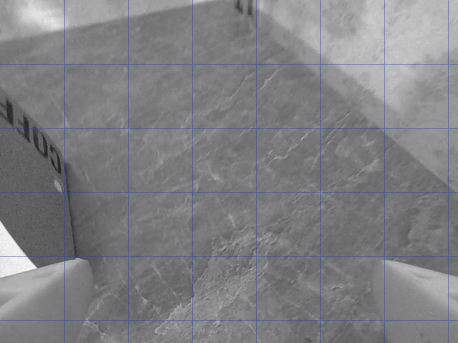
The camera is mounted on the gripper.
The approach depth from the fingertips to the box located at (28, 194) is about 6.5 centimeters.
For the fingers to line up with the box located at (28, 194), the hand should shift 11.4 centimeters to the left.
